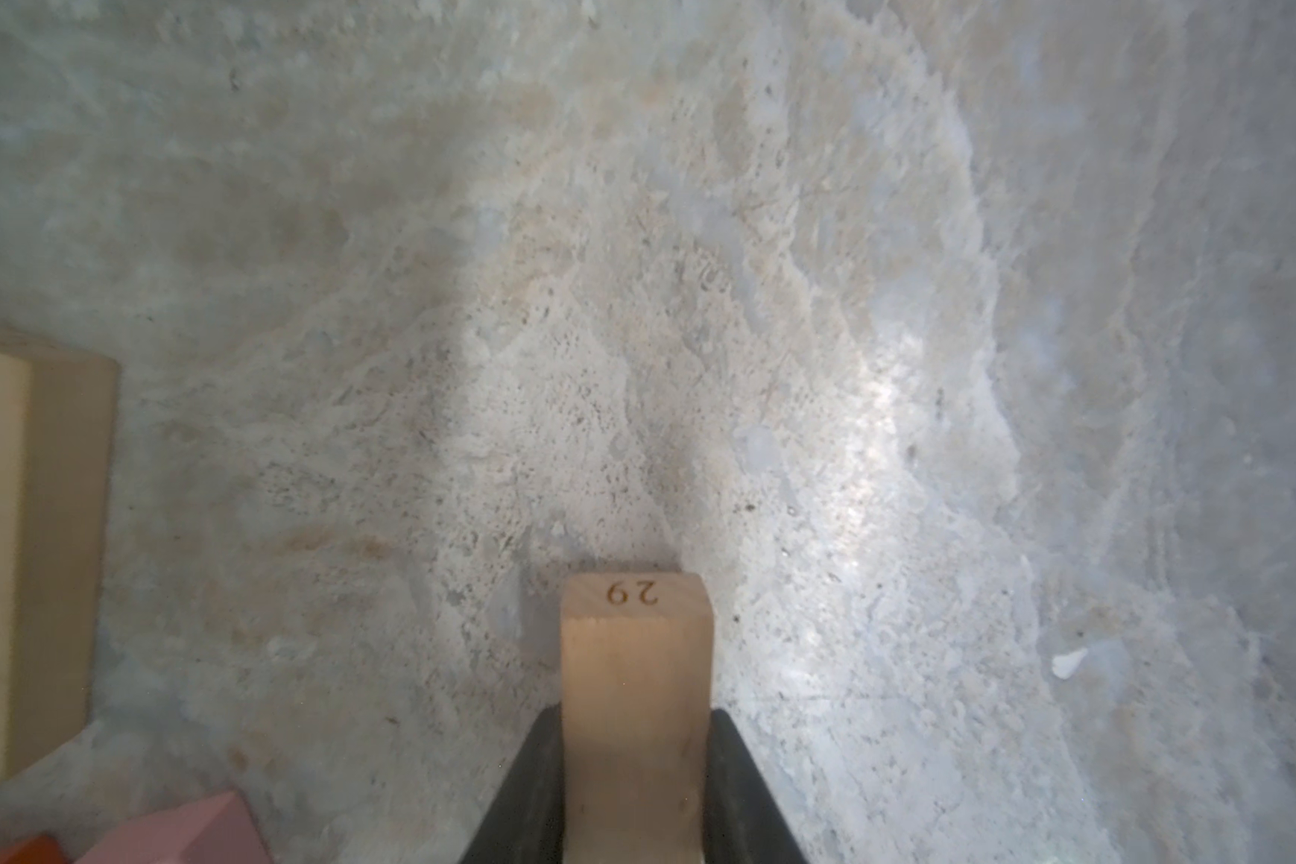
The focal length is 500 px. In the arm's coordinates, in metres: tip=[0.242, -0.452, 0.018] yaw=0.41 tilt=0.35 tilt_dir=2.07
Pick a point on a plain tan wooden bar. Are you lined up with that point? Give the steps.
Plain tan wooden bar: pixel (635, 619)
Going straight down, the gripper lands at: (622, 735)
Offset right in the picture ≈ 0.002 m
Offset up in the picture ≈ 0.027 m
Picture right, in the arm's axes = (cos(yaw), sin(yaw)) = (cos(0.41), sin(0.41)) = (0.917, 0.399)
Picture up, in the arm's axes = (-sin(yaw), cos(yaw)) = (-0.399, 0.917)
Move = offset right * picture right + offset up * picture up = 0.002 * (0.917, 0.399) + 0.027 * (-0.399, 0.917) = (-0.009, 0.026) m
New position = tip + move = (0.242, -0.452) + (-0.009, 0.026) = (0.233, -0.426) m
Length of the move = sqrt((-0.009)^2 + 0.026^2) = 0.028 m
Lined up (within 0.02 m)? 0.028 >= 0.02, so no
